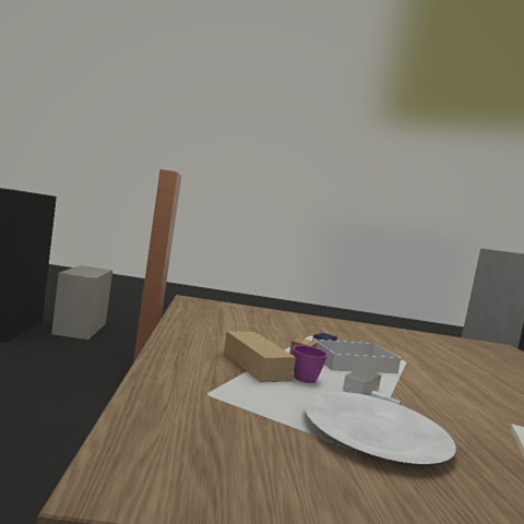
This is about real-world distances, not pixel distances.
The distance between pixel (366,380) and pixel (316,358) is 97 mm.
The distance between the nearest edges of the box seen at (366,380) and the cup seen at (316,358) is 42 mm.
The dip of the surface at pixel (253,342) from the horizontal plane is 1 deg.
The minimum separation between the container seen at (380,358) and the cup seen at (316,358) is 71 mm.
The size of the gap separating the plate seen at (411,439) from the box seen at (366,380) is 26 mm.
